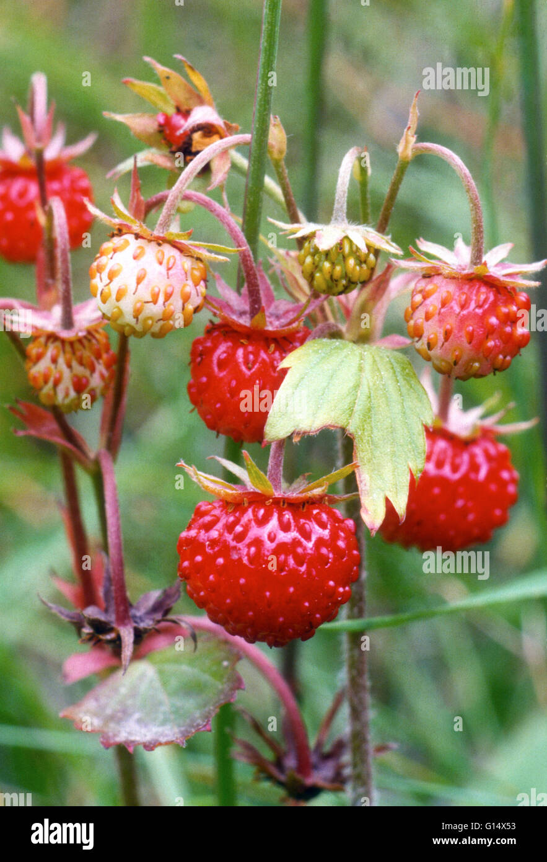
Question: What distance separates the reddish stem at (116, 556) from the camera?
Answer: Maybe 116 mm.

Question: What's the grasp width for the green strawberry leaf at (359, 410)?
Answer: About 13 mm across.

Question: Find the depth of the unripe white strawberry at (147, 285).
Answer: Maybe 100 mm.

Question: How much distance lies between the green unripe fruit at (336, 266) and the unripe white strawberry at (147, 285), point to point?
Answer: Somewhere around 15 mm.

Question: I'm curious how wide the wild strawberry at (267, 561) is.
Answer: I'd estimate 14 mm.

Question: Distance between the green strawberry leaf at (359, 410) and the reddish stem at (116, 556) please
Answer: Roughly 27 mm.

